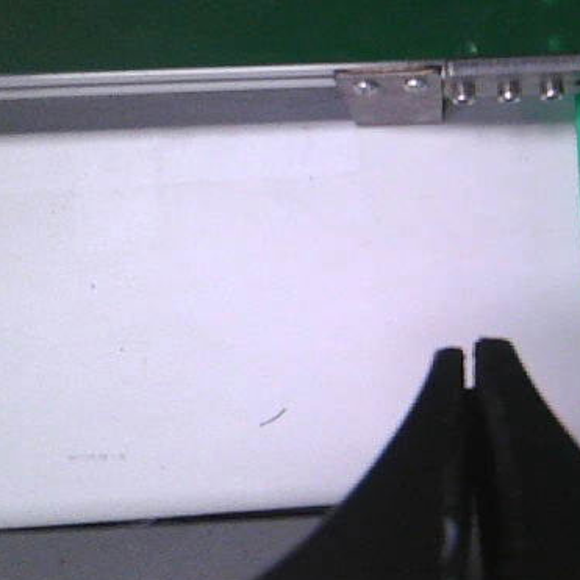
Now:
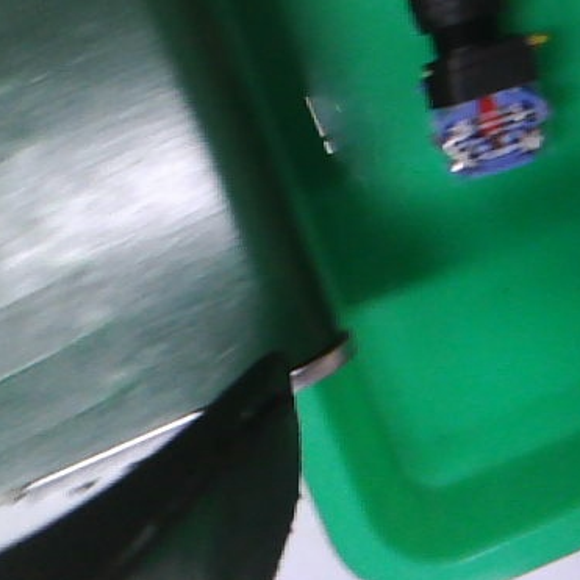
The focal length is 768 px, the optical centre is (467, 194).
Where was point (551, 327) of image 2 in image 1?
out of view
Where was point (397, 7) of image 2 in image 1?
out of view
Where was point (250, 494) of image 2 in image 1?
on the gripper
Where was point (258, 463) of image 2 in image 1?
on the gripper
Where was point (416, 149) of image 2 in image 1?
out of view
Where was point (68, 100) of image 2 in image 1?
out of view
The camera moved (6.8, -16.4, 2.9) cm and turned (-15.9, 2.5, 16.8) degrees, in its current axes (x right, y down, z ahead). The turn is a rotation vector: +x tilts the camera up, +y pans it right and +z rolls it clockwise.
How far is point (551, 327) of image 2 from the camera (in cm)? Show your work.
Match in image 1: out of view, so can't triangulate
Depth ≈ 26.8 cm
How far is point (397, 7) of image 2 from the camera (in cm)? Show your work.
Match in image 1: out of view, so can't triangulate
Depth ≈ 25.3 cm
